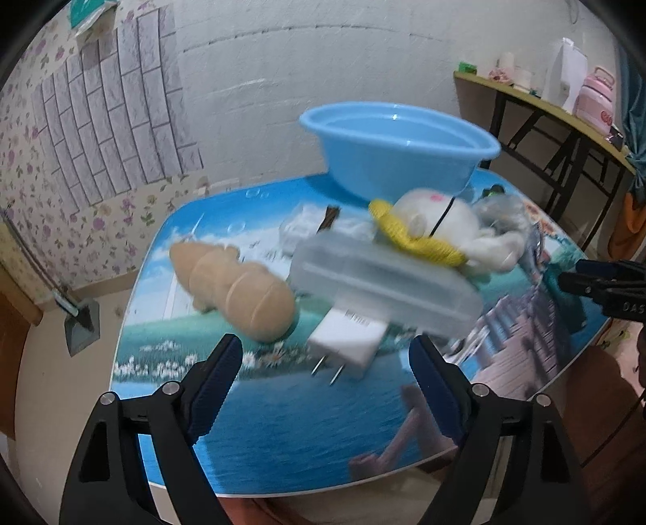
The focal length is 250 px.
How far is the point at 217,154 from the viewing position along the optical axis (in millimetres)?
657

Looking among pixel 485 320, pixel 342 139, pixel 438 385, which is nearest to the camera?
pixel 438 385

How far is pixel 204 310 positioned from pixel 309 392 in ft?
0.357

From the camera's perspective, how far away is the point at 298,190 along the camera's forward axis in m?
0.313

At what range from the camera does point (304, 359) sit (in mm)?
156

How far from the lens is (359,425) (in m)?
0.124

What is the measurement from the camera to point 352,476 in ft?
0.334

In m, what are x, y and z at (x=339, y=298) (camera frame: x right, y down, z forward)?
(0.008, 0.015, 0.133)

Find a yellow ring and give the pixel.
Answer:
(428,250)

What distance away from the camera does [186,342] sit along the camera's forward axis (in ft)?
0.544

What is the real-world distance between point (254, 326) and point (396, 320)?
0.080 metres

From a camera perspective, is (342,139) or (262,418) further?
(342,139)

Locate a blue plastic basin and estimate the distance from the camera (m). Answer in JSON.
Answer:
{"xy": [397, 153], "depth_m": 0.195}

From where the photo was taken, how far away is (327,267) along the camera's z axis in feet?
0.427

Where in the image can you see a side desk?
(544, 104)

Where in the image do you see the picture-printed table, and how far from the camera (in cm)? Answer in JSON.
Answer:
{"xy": [282, 423], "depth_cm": 12.6}

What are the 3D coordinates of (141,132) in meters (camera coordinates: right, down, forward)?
(-0.556, -0.418, 0.513)

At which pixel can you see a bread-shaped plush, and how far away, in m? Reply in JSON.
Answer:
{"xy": [234, 291], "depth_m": 0.142}

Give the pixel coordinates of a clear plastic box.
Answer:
[383,286]

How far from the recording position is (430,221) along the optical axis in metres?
0.160

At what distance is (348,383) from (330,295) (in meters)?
0.059

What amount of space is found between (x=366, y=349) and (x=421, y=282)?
0.047 m

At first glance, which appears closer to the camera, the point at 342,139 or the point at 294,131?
the point at 342,139
